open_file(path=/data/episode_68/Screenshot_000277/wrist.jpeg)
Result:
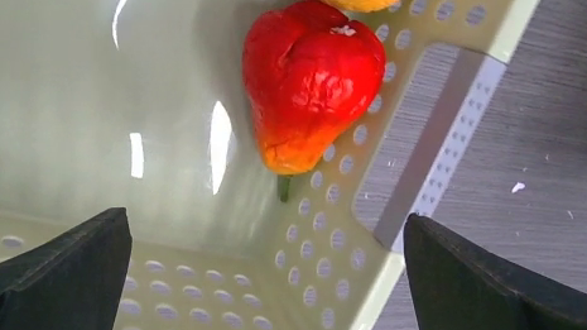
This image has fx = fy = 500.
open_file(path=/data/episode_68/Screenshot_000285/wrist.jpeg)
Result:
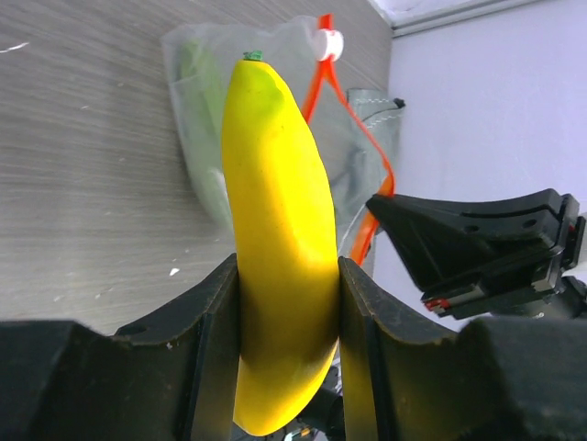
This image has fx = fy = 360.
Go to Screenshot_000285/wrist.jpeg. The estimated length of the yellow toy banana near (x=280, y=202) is 12.4 centimetres.
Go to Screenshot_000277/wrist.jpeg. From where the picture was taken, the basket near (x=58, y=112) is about 20.5 centimetres away.
